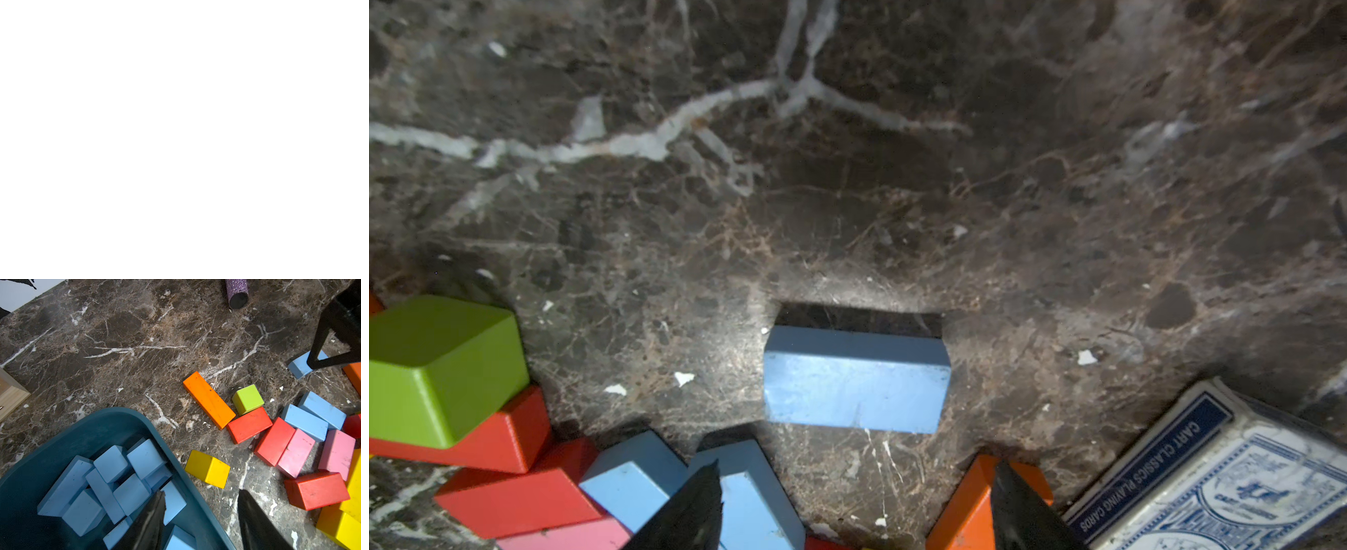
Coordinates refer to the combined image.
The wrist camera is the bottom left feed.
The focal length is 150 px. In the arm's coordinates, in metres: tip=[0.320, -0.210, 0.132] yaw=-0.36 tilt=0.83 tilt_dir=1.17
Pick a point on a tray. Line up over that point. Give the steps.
Tray: pixel (127, 412)
Where the gripper would land: (197, 487)
Offset right in the image ≈ -0.074 m
Offset up in the image ≈ 0.068 m
Image right, in the arm's axes = (cos(yaw), sin(yaw)) = (cos(-0.36), sin(-0.36)) = (0.936, -0.352)
Image up, in the arm's axes = (-sin(yaw), cos(yaw)) = (0.352, 0.936)
Move = offset right · image right + offset up · image up = -0.074 · (0.936, -0.352) + 0.068 · (0.352, 0.936) = (-0.045, 0.090) m
New position = tip + move = (0.320, -0.210) + (-0.045, 0.090) = (0.275, -0.120) m
Distance to move = √((-0.045)² + 0.090²) = 0.101 m
Lined up already (within 0.02 m)? 0.101 ≥ 0.02, so no
